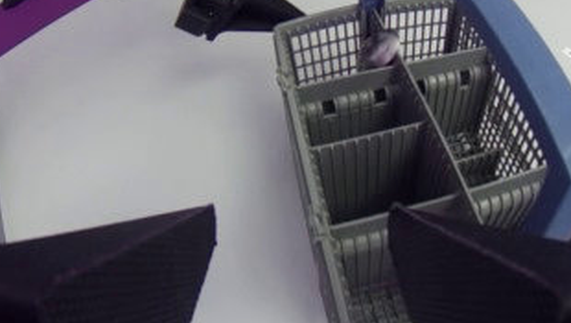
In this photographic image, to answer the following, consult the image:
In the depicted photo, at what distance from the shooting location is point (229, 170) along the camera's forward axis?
37.1 cm

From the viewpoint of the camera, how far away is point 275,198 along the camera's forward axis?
348 mm

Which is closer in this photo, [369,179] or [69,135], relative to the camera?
[369,179]

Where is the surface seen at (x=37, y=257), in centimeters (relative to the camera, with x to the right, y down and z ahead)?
(-4.0, 1.7, 5.9)

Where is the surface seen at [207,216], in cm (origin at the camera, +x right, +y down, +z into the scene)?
(-2.1, 1.5, 11.1)

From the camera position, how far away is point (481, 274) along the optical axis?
0.223 feet

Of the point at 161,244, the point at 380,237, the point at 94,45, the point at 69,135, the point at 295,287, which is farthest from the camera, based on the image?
the point at 94,45

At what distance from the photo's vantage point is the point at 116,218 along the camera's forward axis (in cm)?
35.9

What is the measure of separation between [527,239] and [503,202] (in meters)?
0.15

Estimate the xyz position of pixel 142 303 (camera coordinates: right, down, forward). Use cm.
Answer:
(-2.8, 2.8, 7.6)

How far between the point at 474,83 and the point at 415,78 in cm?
4.8

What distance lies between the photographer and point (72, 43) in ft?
1.78

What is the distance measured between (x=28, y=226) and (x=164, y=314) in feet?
1.21

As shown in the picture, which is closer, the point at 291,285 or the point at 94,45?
the point at 291,285

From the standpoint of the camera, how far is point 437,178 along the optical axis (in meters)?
0.23

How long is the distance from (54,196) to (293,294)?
0.26 meters

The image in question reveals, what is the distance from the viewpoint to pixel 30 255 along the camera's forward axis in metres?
0.06

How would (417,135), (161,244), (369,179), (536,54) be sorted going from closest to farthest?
(161,244)
(536,54)
(417,135)
(369,179)

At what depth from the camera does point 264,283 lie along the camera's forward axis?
306mm

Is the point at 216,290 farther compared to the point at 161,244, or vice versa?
the point at 216,290

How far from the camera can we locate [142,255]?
7.5 cm

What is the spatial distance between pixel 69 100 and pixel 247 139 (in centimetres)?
25.1

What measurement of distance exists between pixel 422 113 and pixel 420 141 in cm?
1.9
